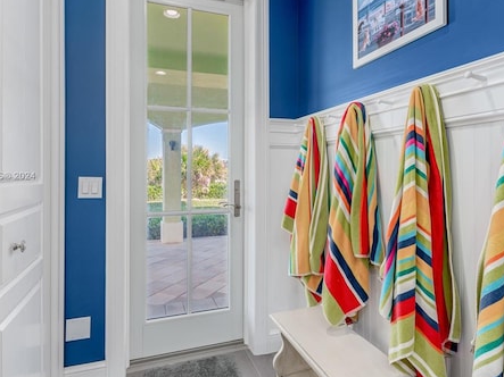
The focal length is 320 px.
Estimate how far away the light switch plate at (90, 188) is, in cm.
168.2
